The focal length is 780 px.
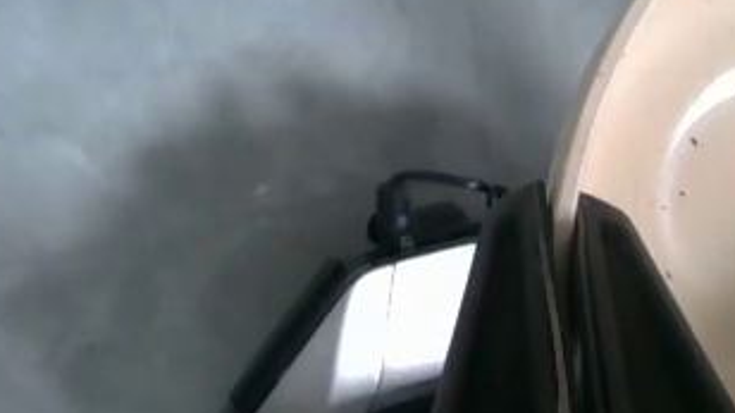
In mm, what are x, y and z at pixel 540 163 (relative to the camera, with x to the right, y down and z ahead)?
(177, -44, 781)

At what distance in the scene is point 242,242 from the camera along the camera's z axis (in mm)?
703

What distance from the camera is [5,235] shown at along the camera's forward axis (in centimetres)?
65.0

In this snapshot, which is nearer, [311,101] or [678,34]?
[678,34]

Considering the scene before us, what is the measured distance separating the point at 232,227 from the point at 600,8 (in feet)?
1.39

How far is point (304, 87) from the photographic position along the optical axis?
2.316 feet

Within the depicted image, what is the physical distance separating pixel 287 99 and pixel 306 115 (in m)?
0.02

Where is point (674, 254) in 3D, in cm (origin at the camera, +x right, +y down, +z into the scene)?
(7.1, 1.1, 17.1)

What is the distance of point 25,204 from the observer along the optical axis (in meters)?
0.65

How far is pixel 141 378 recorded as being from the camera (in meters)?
0.69

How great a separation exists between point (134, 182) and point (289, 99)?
5.72 inches

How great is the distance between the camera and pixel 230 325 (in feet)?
2.32

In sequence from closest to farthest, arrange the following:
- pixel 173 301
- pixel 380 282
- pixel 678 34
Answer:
pixel 678 34 < pixel 380 282 < pixel 173 301

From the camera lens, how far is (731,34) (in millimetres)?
161

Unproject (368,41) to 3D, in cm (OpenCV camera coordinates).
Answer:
(0.4, -14.8, 71.9)

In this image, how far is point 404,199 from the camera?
1.754 feet

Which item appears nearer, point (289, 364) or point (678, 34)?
point (678, 34)

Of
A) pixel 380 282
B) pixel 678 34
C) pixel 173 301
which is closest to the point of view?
pixel 678 34

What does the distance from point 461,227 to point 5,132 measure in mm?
360

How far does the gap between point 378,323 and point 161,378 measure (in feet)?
0.89

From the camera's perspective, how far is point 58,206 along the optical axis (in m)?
0.66

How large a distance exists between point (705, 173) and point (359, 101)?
0.56 meters

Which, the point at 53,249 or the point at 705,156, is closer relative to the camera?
the point at 705,156
